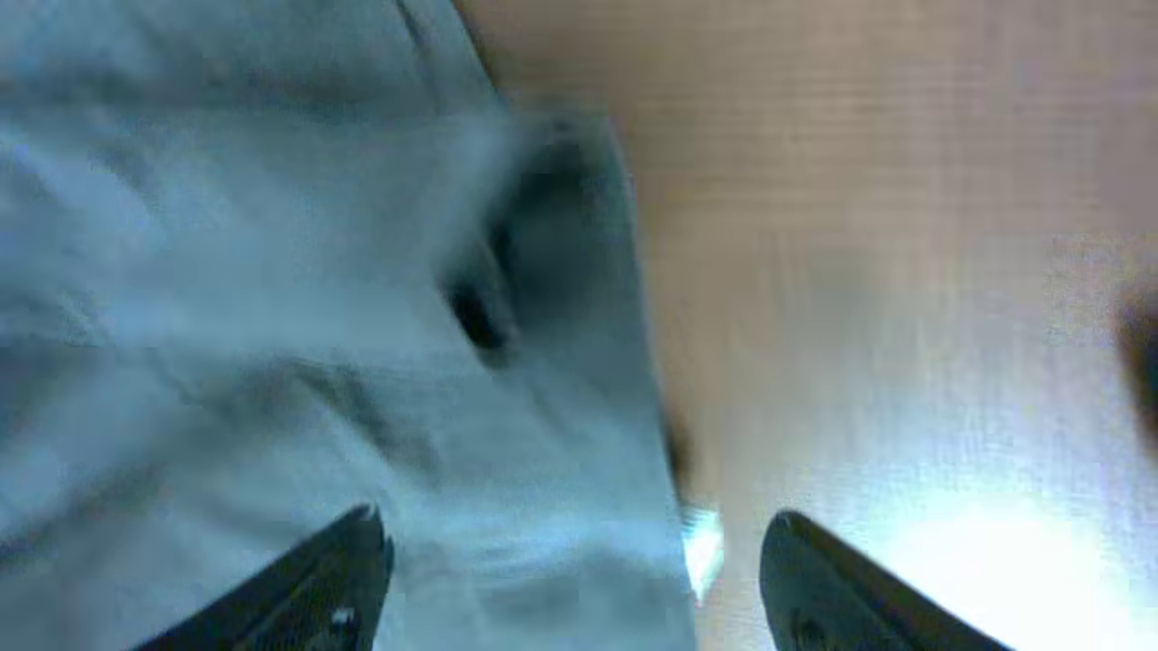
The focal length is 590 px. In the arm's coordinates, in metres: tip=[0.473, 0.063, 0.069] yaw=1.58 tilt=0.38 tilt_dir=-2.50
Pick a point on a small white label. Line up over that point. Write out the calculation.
Small white label: at (701, 547)
Spot straight below the gripper: (637, 412)
Gap right in the picture ≈ 0.020 m
Gap up in the picture ≈ -0.039 m
Picture right, in the arm's axes = (cos(yaw), sin(yaw)) = (cos(1.58), sin(1.58)) = (-0.009, 1.000)
Picture up, in the arm's axes = (-sin(yaw), cos(yaw)) = (-1.000, -0.009)
Move = gap right · picture right + gap up · picture up = 0.020 · (-0.009, 1.000) + (-0.039) · (-1.000, -0.009) = (0.039, 0.020) m
Goal = tip + move = (0.473, 0.063) + (0.039, 0.020) = (0.512, 0.083) m
Length of the move = √(0.039² + 0.020²) = 0.044 m
Already lined up (within 0.02 m)? 0.044 ≥ 0.02, so no
